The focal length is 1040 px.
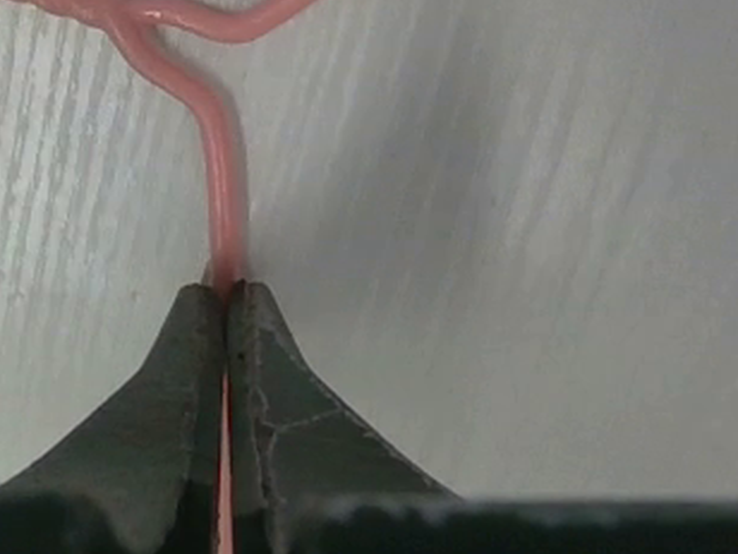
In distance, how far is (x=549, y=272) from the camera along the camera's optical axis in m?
0.149

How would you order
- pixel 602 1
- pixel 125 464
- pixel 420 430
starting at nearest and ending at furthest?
pixel 125 464 → pixel 602 1 → pixel 420 430

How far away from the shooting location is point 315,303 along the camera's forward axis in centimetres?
15.1

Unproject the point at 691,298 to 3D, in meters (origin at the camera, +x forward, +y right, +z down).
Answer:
(0.150, 0.044, 0.003)

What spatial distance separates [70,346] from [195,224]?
0.028m

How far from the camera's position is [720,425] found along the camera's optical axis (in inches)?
6.17

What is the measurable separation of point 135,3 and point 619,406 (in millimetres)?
89

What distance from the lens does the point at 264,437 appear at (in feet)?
0.299

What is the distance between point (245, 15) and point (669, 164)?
60 mm

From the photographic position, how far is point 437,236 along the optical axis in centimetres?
14.8

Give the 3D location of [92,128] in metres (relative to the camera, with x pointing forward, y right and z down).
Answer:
(0.143, -0.040, -0.021)

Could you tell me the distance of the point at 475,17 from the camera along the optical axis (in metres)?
0.137

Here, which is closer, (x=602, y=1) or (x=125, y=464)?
(x=125, y=464)

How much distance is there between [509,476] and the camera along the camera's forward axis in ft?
0.526

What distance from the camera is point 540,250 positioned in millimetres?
148
